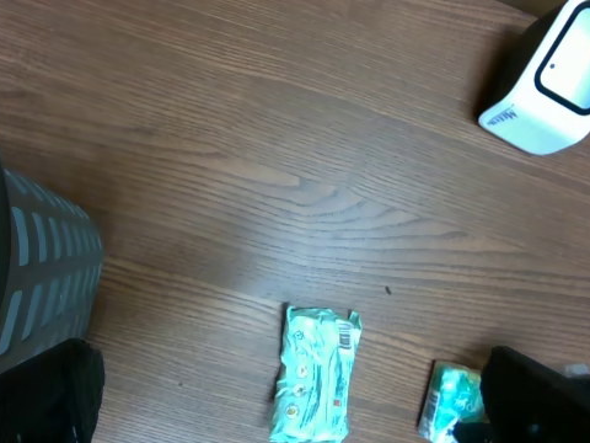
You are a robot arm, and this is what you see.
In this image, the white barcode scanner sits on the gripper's right.
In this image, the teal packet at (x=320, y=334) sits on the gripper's right.
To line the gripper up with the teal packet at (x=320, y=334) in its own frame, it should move 0.03 m right and 0.18 m down.
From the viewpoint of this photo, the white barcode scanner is 0.36 m away.
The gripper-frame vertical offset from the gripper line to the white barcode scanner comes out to 0.06 m up.
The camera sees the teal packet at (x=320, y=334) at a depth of 0.37 m.
